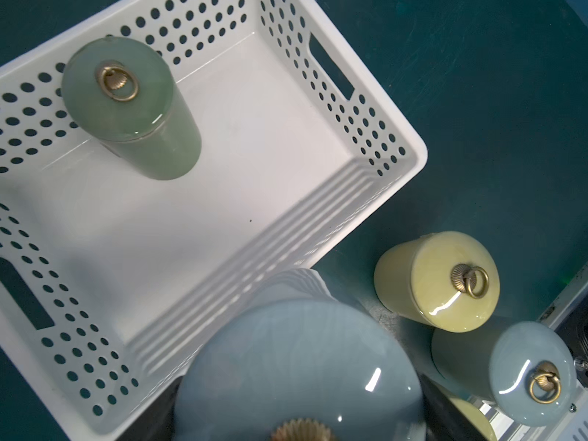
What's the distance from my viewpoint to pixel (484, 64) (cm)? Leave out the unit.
33.5
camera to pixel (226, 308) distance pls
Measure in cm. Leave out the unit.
25.5
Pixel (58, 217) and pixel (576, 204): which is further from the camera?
pixel (576, 204)
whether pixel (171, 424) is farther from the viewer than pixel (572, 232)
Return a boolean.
False
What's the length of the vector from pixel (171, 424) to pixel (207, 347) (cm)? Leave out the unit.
2.9
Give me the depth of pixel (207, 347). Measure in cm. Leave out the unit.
7.4
